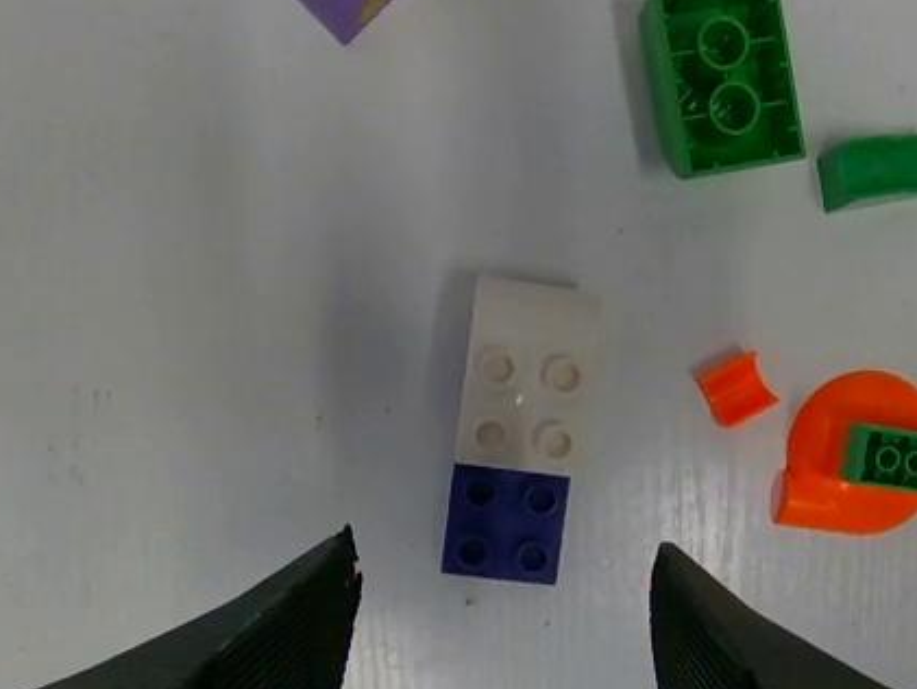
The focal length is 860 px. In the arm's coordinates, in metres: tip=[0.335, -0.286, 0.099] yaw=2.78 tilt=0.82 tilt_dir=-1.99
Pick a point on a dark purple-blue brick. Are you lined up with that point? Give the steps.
Dark purple-blue brick: at (508, 524)
Spot straight below the gripper: (493, 504)
Error right in the picture ≈ 0.004 m
Error up in the picture ≈ -0.005 m
Picture right, in the arm's axes = (cos(yaw), sin(yaw)) = (cos(2.78), sin(2.78)) = (-0.935, 0.354)
Picture up, in the arm's axes = (-sin(yaw), cos(yaw)) = (-0.354, -0.935)
Move = error right × picture right + error up × picture up = 0.004 × (-0.935, 0.354) + (-0.005) × (-0.354, -0.935) = (-0.002, 0.006) m
Target = tip + move = (0.335, -0.286) + (-0.002, 0.006) = (0.333, -0.280) m
Length of the move = √((-0.002)² + 0.006²) = 0.006 m
Lined up (within 0.02 m)? 0.006 < 0.02, so yes
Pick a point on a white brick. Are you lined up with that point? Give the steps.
White brick: at (532, 369)
Spot straight below the gripper: (493, 504)
Error right in the picture ≈ 0.008 m
Error up in the picture ≈ 0.035 m
Picture right, in the arm's axes = (cos(yaw), sin(yaw)) = (cos(2.78), sin(2.78)) = (-0.935, 0.354)
Picture up, in the arm's axes = (-sin(yaw), cos(yaw)) = (-0.354, -0.935)
Move = error right × picture right + error up × picture up = 0.008 × (-0.935, 0.354) + 0.035 × (-0.354, -0.935) = (-0.020, -0.030) m
Target = tip + move = (0.335, -0.286) + (-0.020, -0.030) = (0.315, -0.316) m
Length of the move = √((-0.020)² + (-0.030)²) = 0.036 m
Lined up (within 0.02 m)? 0.036 ≥ 0.02, so no
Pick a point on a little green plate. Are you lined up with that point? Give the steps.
Little green plate: at (911, 458)
Spot straight below the gripper: (493, 504)
Error right in the picture ≈ 0.109 m
Error up in the picture ≈ 0.014 m
Picture right, in the arm's axes = (cos(yaw), sin(yaw)) = (cos(2.78), sin(2.78)) = (-0.935, 0.354)
Picture up, in the arm's axes = (-sin(yaw), cos(yaw)) = (-0.354, -0.935)
Move = error right × picture right + error up × picture up = 0.109 × (-0.935, 0.354) + 0.014 × (-0.354, -0.935) = (-0.107, 0.025) m
Target = tip + move = (0.335, -0.286) + (-0.107, 0.025) = (0.228, -0.261) m
Length of the move = √((-0.107)² + 0.025²) = 0.110 m
Lined up (within 0.02 m)? 0.110 ≥ 0.02, so no
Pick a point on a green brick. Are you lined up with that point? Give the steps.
Green brick: at (722, 73)
Spot straight below the gripper: (493, 504)
Error right in the picture ≈ 0.056 m
Error up in the picture ≈ 0.111 m
Picture right, in the arm's axes = (cos(yaw), sin(yaw)) = (cos(2.78), sin(2.78)) = (-0.935, 0.354)
Picture up, in the arm's axes = (-sin(yaw), cos(yaw)) = (-0.354, -0.935)
Move = error right × picture right + error up × picture up = 0.056 × (-0.935, 0.354) + 0.111 × (-0.354, -0.935) = (-0.092, -0.084) m
Target = tip + move = (0.335, -0.286) + (-0.092, -0.084) = (0.243, -0.370) m
Length of the move = √((-0.092)² + (-0.084)²) = 0.125 m
Lined up (within 0.02 m)? 0.125 ≥ 0.02, so no
